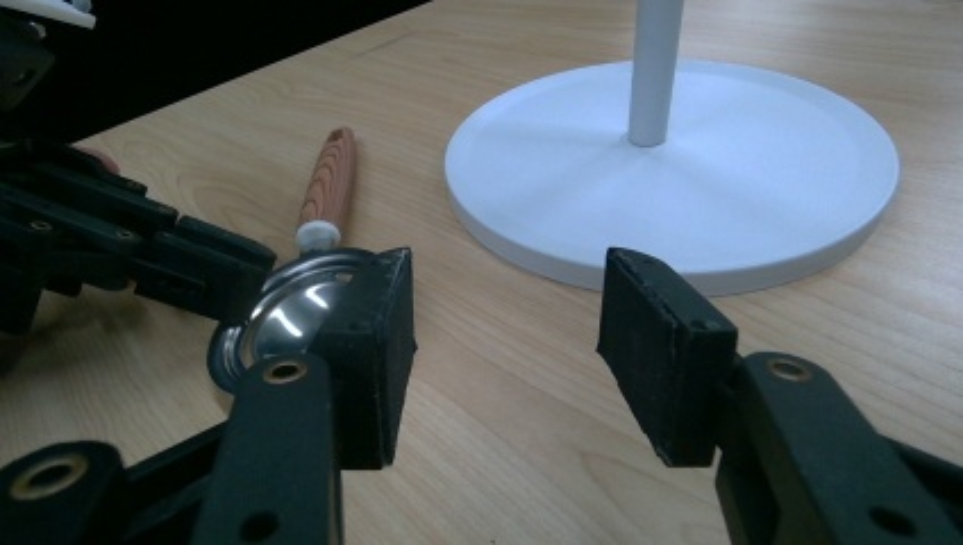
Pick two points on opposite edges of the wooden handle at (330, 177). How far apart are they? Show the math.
Real size ≈ 1.9 cm
Endpoints: (315, 173), (352, 183)
Size in the image = √((352 − 315)² + (183 − 173)²) = 38 px
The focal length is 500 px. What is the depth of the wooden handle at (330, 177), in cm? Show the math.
Depth = focal length × real size / size in the image = 500 × 1.9 / 38 = 25.0 cm
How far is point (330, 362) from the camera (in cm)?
7.3
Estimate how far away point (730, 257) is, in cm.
17.9
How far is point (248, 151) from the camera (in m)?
0.33
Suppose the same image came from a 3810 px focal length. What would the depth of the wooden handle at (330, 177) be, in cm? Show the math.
Depth = focal length × real size / size in the image = 3810 × 1.9 / 38 = 190.5 cm
